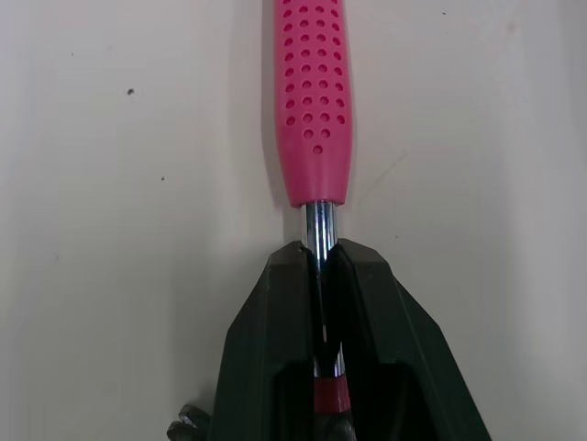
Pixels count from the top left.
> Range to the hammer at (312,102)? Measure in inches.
The camera is 3.9 inches from the hammer at (312,102).
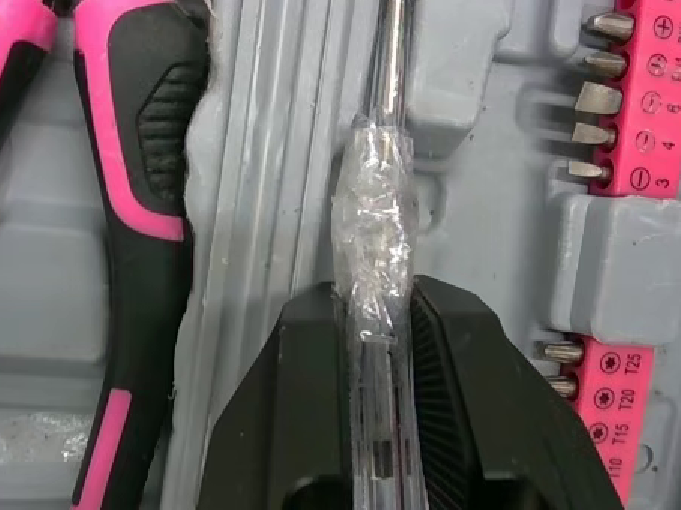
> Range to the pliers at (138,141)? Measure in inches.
The camera is 4.0 inches from the pliers at (138,141).
